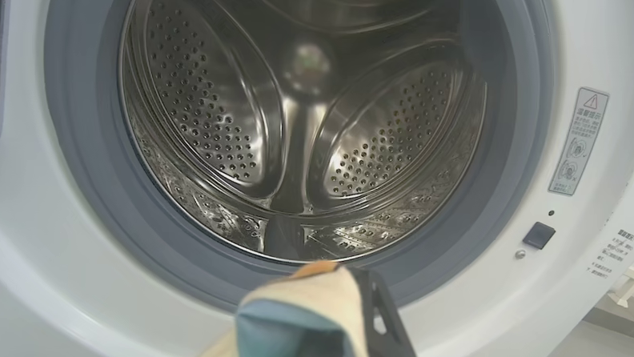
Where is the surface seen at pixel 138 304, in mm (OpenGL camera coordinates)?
(-144, -102, -323)

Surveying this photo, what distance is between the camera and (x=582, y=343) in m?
1.18

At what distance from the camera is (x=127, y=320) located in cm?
32.7

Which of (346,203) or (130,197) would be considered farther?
(346,203)

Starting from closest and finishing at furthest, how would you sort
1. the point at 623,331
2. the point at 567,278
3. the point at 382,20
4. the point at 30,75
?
the point at 30,75, the point at 567,278, the point at 382,20, the point at 623,331

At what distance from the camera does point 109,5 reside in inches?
9.61

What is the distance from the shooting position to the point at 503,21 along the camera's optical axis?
250mm

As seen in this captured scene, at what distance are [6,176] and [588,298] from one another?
18.41 inches

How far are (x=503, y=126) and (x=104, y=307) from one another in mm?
342

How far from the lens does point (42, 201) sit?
286 mm

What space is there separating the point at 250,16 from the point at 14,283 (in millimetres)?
412

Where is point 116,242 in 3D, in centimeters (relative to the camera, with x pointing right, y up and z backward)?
(-14.6, -4.8, -30.3)

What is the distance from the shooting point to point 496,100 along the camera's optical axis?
29.0 centimetres

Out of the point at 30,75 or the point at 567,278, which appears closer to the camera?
the point at 30,75

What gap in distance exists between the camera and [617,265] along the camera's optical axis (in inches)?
12.27

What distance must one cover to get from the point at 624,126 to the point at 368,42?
1.195ft

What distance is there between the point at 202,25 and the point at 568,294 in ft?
1.77

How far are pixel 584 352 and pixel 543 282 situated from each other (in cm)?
115.9

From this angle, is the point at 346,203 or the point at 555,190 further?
the point at 346,203

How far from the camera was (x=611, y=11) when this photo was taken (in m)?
0.25

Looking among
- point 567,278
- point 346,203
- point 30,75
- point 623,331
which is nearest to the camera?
point 30,75

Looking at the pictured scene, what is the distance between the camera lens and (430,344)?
0.35 metres

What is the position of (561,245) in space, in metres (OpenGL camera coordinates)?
(0.213, -0.056, -0.314)
